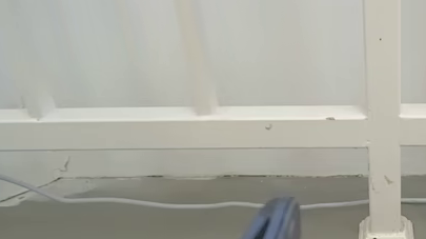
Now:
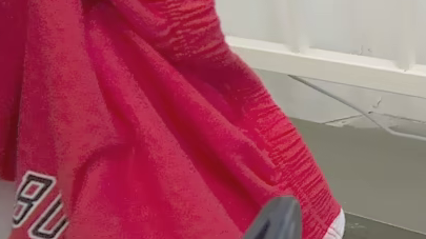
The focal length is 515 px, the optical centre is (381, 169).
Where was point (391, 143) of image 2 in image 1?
[77, 213]
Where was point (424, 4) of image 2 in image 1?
[90, 36]
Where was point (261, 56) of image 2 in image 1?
out of view
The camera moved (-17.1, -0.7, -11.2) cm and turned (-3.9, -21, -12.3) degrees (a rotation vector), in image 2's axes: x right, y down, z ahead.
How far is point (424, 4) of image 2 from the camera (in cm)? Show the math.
Same point in image 1: (90, 36)
Lens distortion: small
Without the rotation = (90, 36) rotated by (3.9, 21, 12.3) degrees = (333, -20)
Shift in x = 333 - 424 = -91 px
Pixels from centre = 333 - 381 = -48 px
Depth = (focal length * move right - pixels from centre * move ahead) / shift = (515 * (-17.1) - (-48) * (-11.2)) / (-91) = (-8806.5 - 537.6) / (-91) = -9344.1 / (-91) = 102.7 cm
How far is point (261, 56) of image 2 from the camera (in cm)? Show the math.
Same point in image 1: out of view, so can't triangulate
Depth ≈ 90.0 cm
